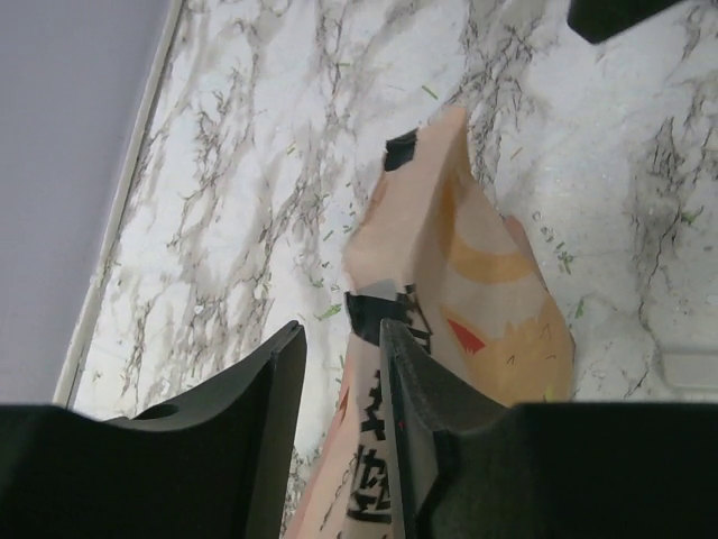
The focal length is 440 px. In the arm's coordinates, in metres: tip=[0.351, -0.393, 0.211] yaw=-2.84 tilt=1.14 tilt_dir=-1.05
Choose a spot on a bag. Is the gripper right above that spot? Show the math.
Bag: at (434, 263)
Going straight down, the gripper lands at: (366, 334)
Offset right in the image ≈ 0.023 m
Offset up in the image ≈ 0.028 m
Image right, in the arm's axes = (cos(yaw), sin(yaw)) = (cos(-2.84), sin(-2.84)) = (-0.955, -0.297)
Image up, in the arm's axes = (-sin(yaw), cos(yaw)) = (0.297, -0.955)
Move = offset right * image right + offset up * image up = 0.023 * (-0.955, -0.297) + 0.028 * (0.297, -0.955) = (-0.014, -0.034) m
New position = tip + move = (0.351, -0.393) + (-0.014, -0.034) = (0.337, -0.427) m
Length of the move = sqrt((-0.014)^2 + (-0.034)^2) = 0.037 m
Lined up (within 0.02 m)? 0.037 >= 0.02, so no
